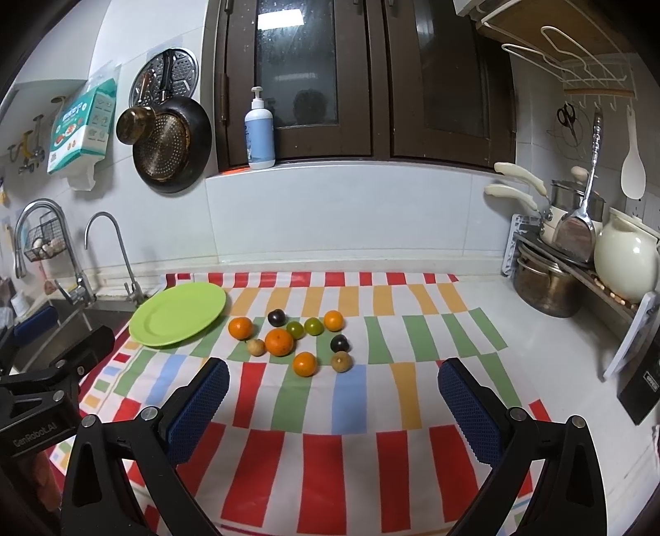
- Tell me if the surface at column 468, row 231 is farther away than the surface at column 375, row 102.
- Yep
- Please report the distance between the lens and the surface at column 470, row 234. A rough figure will do.
- 21 in
- Tell me the distance between the camera and the surface at column 136, row 225. A rough figure will do.
- 20 in
